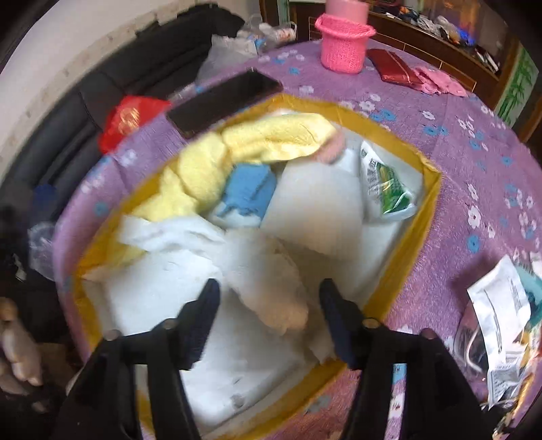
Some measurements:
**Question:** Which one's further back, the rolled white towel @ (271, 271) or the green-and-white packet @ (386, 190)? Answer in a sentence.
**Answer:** The green-and-white packet sits farther back.

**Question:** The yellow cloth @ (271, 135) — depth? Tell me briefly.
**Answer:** Depth: 15.2 cm.

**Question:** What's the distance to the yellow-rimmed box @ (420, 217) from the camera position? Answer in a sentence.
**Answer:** That's 12.5 cm.

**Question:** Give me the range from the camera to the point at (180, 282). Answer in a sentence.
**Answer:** I'd say 15.6 cm.

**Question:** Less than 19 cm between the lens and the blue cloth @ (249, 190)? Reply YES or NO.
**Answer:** YES.

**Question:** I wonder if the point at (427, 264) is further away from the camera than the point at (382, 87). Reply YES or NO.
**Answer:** NO.

